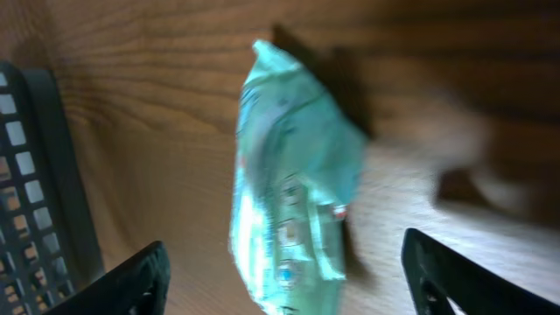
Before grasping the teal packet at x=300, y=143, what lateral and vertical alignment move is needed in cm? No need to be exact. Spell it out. One centimetre to the right and three centimetres up
